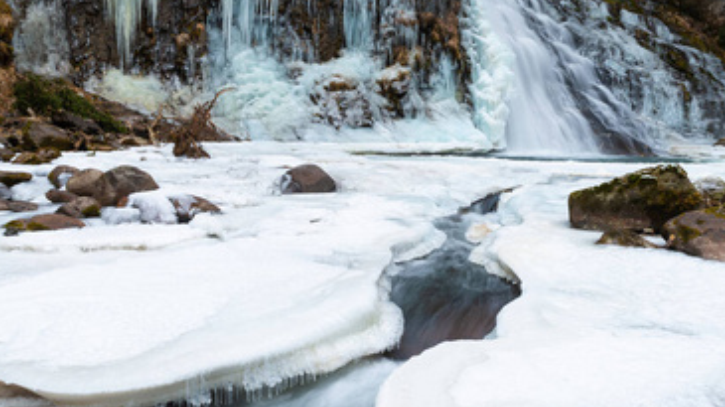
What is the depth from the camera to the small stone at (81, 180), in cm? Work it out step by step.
Edges: (65, 182), (99, 182)
True size across the view: about 28.9 cm
Apparent size = 99 - 65 = 34 px
Focal length: about 480 px
Distance from the camera = focal length * true size / apparent size = 480 * 28.9 / 34 = 408.0 cm
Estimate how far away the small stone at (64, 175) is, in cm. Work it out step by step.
Edges: (53, 187), (74, 166)
True size across the view: about 27.3 cm
Apparent size = sqrt((74 - 53)^2 + (187 - 166)^2) = 30 px
Distance from the camera = focal length * true size / apparent size = 480 * 27.3 / 30 = 436.8 cm
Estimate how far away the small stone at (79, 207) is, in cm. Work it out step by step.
Edges: (57, 208), (101, 208)
True size across the view: about 33.7 cm
Apparent size = 101 - 57 = 44 px
Distance from the camera = focal length * true size / apparent size = 480 * 33.7 / 44 = 367.6 cm
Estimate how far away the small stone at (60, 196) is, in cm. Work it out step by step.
Edges: (45, 193), (76, 197)
True size across the view: about 25.8 cm
Apparent size = sqrt((76 - 45)^2 + (197 - 193)^2) = 31 px
Distance from the camera = focal length * true size / apparent size = 480 * 25.8 / 31 = 399.5 cm
